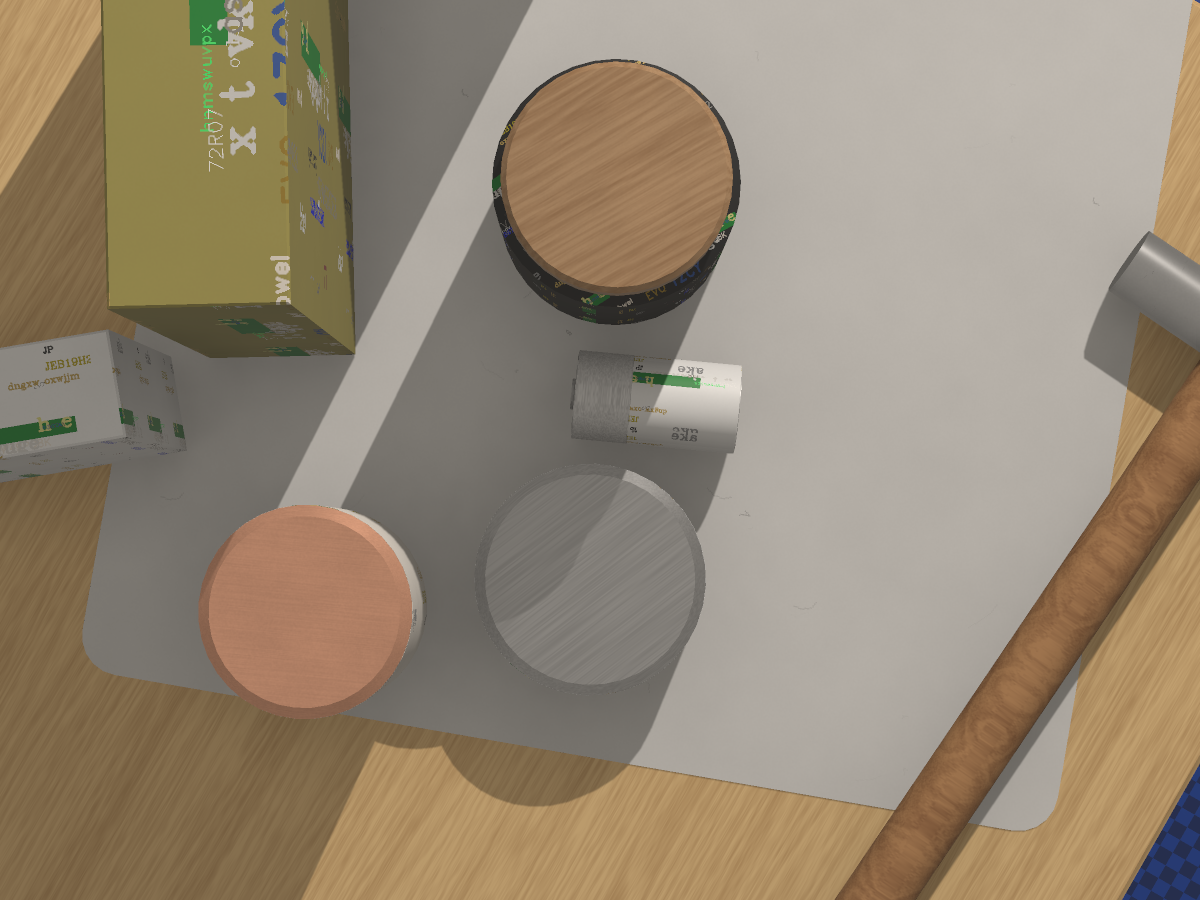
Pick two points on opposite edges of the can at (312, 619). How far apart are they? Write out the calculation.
Actual span ≈ 7.3 cm
Opposite edges: (312, 505), (312, 718)
Span in the image = 718 − 505 = 213 px
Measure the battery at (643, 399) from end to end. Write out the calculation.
Actual span ≈ 6.2 cm
Opposite edges: (571, 393), (739, 409)
Span in the image = √((739 − 571)² + (409 − 393)²) = 169 px
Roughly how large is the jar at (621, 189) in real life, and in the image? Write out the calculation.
Actual span ≈ 8.6 cm
Opposite edges: (499, 224), (737, 158)
Span in the image = √((737 − 499)² + (224 − 158)²) = 247 px
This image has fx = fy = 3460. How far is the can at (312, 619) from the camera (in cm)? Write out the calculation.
Depth = focal length × actual span / span in the image = 3460 × 7.3 / 213 = 118.6 cm
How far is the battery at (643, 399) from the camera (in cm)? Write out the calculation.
Depth = focal length × actual span / span in the image = 3460 × 6.2 / 169 = 126.9 cm
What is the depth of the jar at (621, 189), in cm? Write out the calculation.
Depth = focal length × actual span / span in the image = 3460 × 8.6 / 247 = 120.5 cm
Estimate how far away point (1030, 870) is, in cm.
130.0
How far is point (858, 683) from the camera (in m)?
1.302
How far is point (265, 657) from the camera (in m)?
1.192
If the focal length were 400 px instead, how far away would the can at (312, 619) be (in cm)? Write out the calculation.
Depth = focal length × actual span / span in the image = 400 × 7.3 / 213 = 13.7 cm
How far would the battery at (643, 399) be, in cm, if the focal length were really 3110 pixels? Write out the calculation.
Depth = focal length × actual span / span in the image = 3110 × 6.2 / 169 = 114.1 cm
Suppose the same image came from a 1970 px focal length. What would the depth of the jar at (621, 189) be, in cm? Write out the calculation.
Depth = focal length × actual span / span in the image = 1970 × 8.6 / 247 = 68.6 cm
